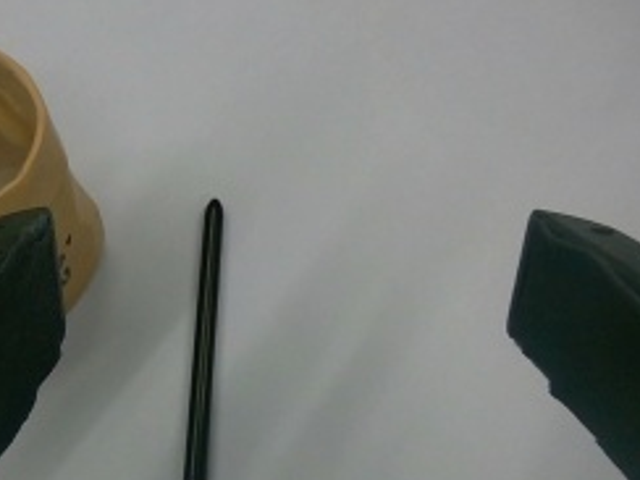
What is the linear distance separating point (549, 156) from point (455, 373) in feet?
0.34

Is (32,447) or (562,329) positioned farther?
(32,447)

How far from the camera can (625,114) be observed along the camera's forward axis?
0.26 metres

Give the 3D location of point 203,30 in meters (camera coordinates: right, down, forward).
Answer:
(-0.054, -0.095, 0.258)

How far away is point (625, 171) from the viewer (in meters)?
0.25

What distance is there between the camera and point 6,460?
0.17 m

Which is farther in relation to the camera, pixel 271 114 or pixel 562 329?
pixel 271 114

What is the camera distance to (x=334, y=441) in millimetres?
188

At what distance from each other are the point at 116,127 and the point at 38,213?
152 mm

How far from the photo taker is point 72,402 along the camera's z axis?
18.1 centimetres

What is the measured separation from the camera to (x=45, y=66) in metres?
0.24

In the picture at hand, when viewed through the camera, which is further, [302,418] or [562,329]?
[302,418]

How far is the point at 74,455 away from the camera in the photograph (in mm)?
174

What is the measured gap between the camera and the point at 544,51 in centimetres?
27.5

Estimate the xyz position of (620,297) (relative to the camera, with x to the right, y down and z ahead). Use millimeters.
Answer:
(39, 8, 80)

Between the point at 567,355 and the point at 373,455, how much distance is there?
0.376ft

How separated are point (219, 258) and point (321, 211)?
1.75 inches

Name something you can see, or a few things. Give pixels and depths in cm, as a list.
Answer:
- pen (200, 342): 19.4 cm
